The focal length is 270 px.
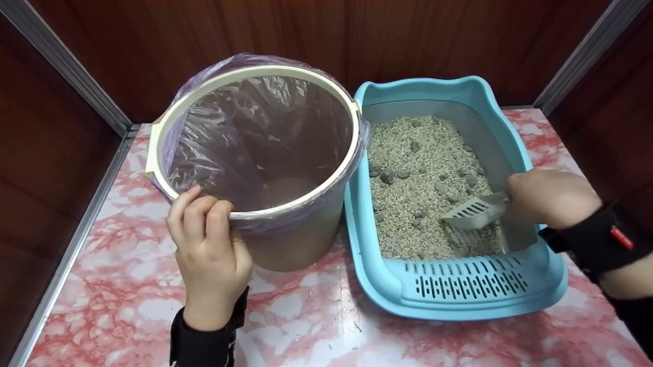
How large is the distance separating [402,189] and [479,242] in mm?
178

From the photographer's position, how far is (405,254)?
52.0 centimetres

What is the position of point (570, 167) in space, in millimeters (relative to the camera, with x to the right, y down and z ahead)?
(577, -41, 621)

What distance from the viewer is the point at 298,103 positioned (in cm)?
41.3

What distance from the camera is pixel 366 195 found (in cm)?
44.3

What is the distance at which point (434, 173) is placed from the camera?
1.902ft

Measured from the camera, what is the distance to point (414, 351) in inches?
17.28

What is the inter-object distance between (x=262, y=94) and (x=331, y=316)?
39.3 centimetres

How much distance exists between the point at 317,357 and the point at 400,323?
15.1cm

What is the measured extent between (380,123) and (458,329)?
46.4 centimetres

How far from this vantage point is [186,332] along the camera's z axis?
0.278m

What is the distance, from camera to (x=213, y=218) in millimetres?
255

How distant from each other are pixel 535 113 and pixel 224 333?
0.873 meters

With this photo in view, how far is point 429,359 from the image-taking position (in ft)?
1.417

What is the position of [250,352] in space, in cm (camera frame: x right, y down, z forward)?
(-11.8, 27.7, 44.6)

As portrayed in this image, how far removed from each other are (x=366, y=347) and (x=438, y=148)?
45.0 cm

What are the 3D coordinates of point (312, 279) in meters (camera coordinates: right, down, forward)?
(-0.016, 0.176, 0.507)

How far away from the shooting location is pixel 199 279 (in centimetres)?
27.1
